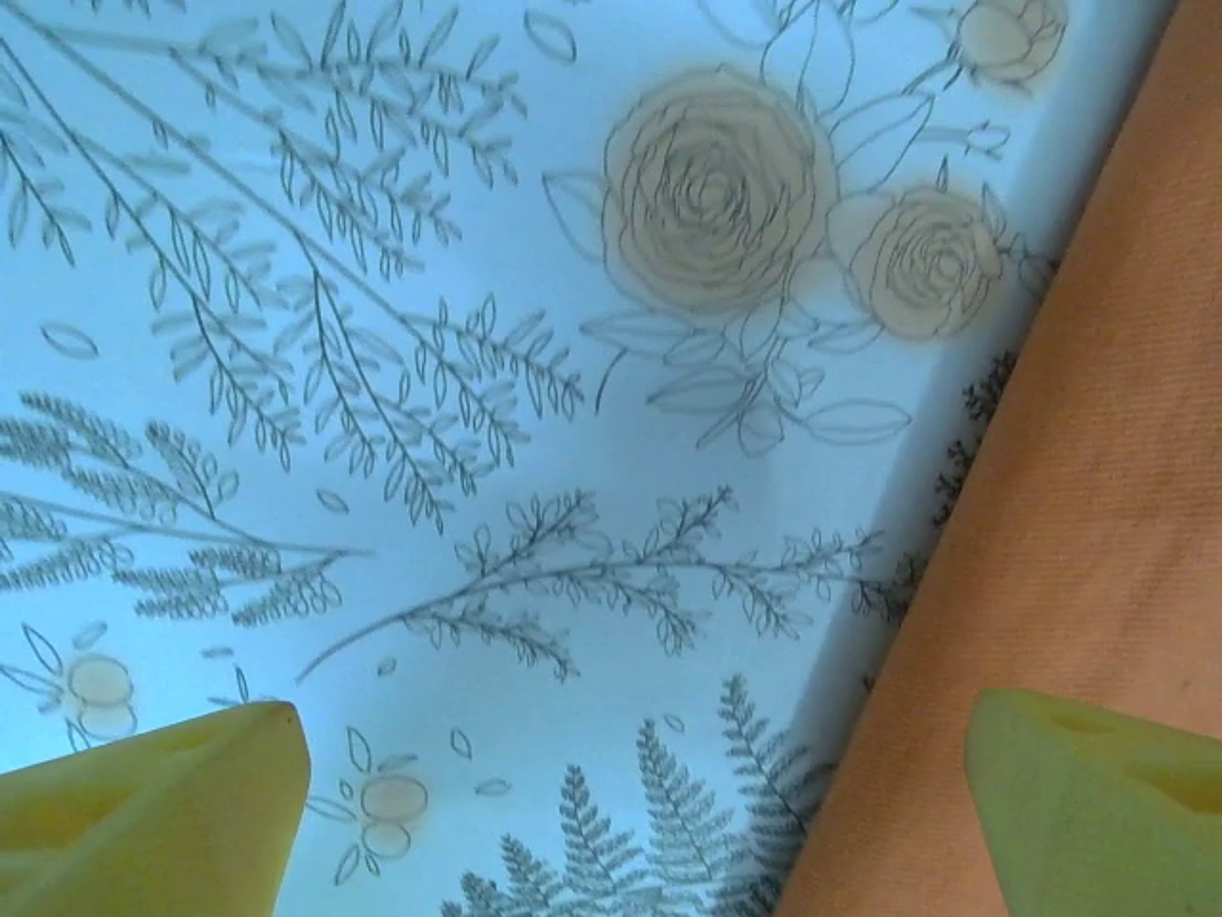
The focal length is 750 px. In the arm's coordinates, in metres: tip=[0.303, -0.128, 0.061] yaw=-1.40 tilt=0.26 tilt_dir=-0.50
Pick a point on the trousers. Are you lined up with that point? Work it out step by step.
Trousers: pixel (1087, 495)
Going straight down, the gripper lands at: (587, 581)
Gap right in the image ≈ 0.081 m
Gap up in the image ≈ 0.019 m
Image right, in the arm's axes = (cos(yaw), sin(yaw)) = (cos(-1.40), sin(-1.40)) = (0.170, -0.985)
Image up, in the arm's axes = (-sin(yaw), cos(yaw)) = (0.985, 0.170)
Move = gap right * image right + gap up * image up = 0.081 * (0.170, -0.985) + 0.019 * (0.985, 0.170) = (0.032, -0.077) m
New position = tip + move = (0.303, -0.128) + (0.032, -0.077) = (0.335, -0.205) m
Length of the move = sqrt(0.032^2 + (-0.077)^2) = 0.083 m
Lined up (within 0.02 m)? 0.083 >= 0.02, so no
